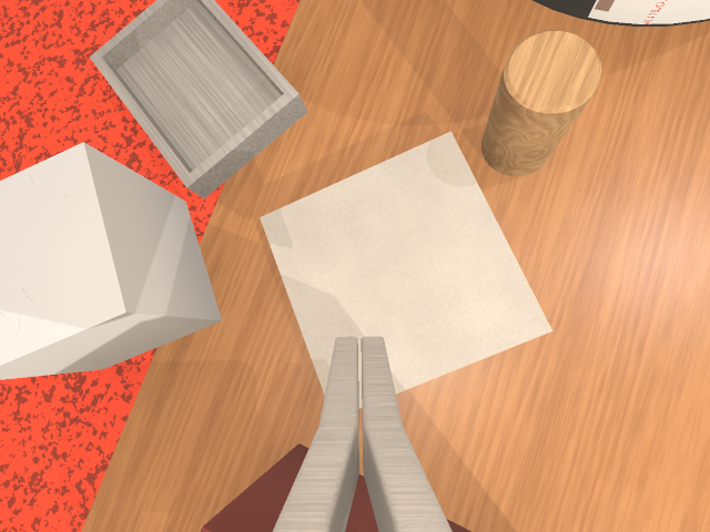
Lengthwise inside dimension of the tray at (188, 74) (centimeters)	7 cm
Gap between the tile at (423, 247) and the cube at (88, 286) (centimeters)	3 cm
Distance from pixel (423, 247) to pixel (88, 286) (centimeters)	9 cm
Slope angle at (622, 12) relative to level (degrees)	83°
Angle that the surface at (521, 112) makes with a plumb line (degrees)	1°
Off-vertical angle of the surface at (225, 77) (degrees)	90°
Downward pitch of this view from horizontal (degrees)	77°
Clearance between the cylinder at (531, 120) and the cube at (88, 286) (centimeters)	11 cm
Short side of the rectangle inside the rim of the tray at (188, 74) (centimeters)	4 cm
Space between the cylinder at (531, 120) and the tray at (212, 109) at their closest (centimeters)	7 cm
